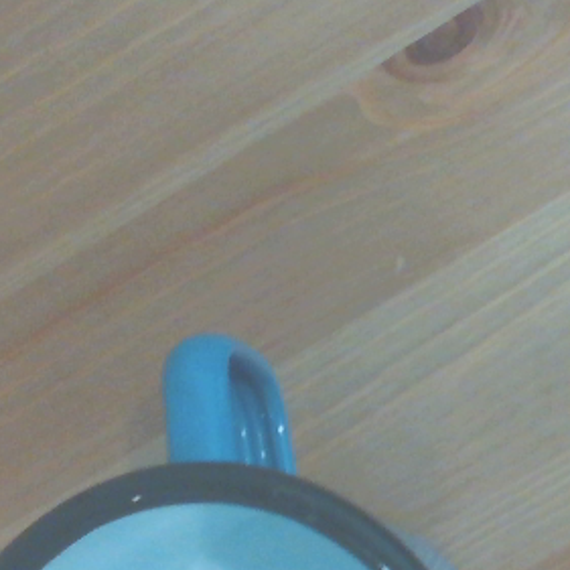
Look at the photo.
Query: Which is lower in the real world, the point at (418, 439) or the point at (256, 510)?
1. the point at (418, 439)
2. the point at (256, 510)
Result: 1
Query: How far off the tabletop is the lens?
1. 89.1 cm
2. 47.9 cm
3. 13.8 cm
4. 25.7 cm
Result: 4
